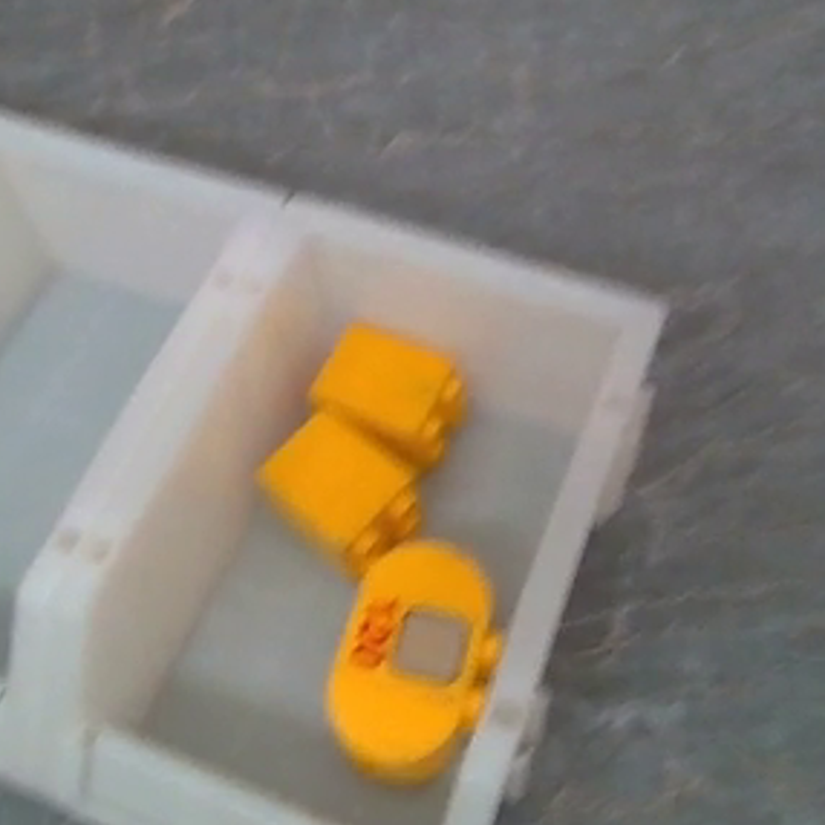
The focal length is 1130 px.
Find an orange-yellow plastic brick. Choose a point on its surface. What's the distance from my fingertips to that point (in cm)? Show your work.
Where the fingertips would meet: at (420, 749), depth ≈ 9.3 cm
Orange-yellow plastic brick: at (399, 390), depth ≈ 36.2 cm
Ahead = object depth − fingertip depth = 36.2 − 9.3 = 26.9 cm
Right of the fingertips ≈ -0.5 cm
Down from the fingertips ≈ -1.4 cm
Distance = √(ahead² + right² + down²) = √(26.9² + (-0.5)² + (-1.4)²) = 26.9 cm
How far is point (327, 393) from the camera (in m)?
0.364
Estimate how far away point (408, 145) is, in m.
0.468
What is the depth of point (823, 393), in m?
0.391
